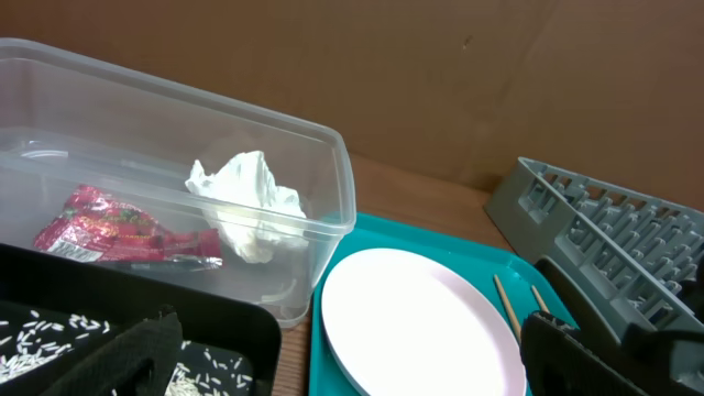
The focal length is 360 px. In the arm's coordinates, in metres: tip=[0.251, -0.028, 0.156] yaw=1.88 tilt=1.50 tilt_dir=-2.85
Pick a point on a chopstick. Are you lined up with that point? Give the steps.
Chopstick: pixel (497, 281)
Where the gripper would land if lowered vertically: below the image
Error right in the image ≈ 0.244 m
Error up in the image ≈ 0.263 m
Image right, in the arm's axes = (cos(yaw), sin(yaw)) = (cos(1.88), sin(1.88)) = (-0.304, 0.953)
Image up, in the arm's axes = (-sin(yaw), cos(yaw)) = (-0.953, -0.304)
Move = error right · image right + error up · image up = 0.244 · (-0.304, 0.953) + 0.263 · (-0.953, -0.304) = (-0.325, 0.153) m
Goal = tip + move = (0.251, -0.028) + (-0.325, 0.153) = (-0.074, 0.125) m
Distance to move = √((-0.325)² + 0.153²) = 0.359 m
Lined up (within 0.02 m)? 0.359 ≥ 0.02, so no
